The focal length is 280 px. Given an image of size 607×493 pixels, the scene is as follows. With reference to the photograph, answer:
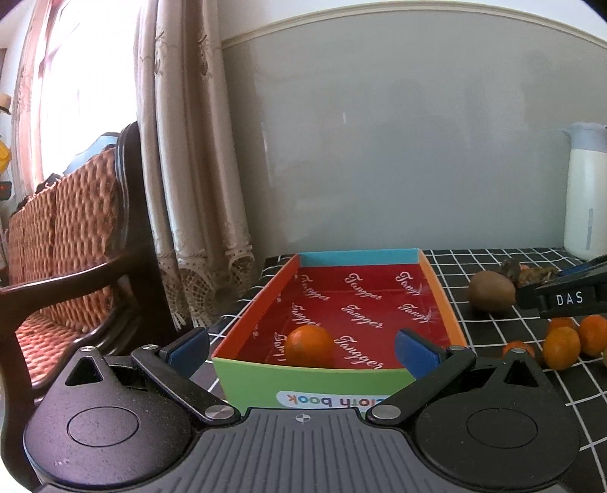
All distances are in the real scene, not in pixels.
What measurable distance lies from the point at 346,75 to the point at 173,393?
604 millimetres

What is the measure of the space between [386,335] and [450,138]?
1.380ft

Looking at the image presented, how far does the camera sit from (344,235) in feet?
1.926

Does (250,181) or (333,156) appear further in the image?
(250,181)

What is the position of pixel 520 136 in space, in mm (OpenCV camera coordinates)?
(440, -255, 407)

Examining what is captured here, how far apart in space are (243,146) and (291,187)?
149mm

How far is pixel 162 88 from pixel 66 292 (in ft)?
1.415

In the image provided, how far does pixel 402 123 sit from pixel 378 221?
0.207 meters

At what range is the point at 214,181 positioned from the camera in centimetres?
56.7

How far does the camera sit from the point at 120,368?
0.253 feet

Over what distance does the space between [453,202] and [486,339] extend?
347 millimetres

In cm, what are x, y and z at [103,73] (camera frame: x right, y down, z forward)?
(-83.9, -79.0, 76.1)

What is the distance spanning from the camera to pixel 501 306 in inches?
10.08

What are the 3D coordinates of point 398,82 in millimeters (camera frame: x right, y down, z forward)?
(188, -358, 459)

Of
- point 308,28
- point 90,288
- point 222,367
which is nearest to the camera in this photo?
point 222,367

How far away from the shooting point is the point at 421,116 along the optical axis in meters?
0.468

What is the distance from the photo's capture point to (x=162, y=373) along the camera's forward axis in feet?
0.245

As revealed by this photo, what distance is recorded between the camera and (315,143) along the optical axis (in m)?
0.550

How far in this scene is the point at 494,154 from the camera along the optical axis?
17.36 inches

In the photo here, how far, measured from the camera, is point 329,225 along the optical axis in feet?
1.941

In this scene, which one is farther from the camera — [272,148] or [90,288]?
[272,148]

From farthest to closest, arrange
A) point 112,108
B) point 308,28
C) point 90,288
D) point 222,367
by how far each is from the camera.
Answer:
point 112,108 → point 308,28 → point 90,288 → point 222,367

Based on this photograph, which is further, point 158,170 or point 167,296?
point 167,296
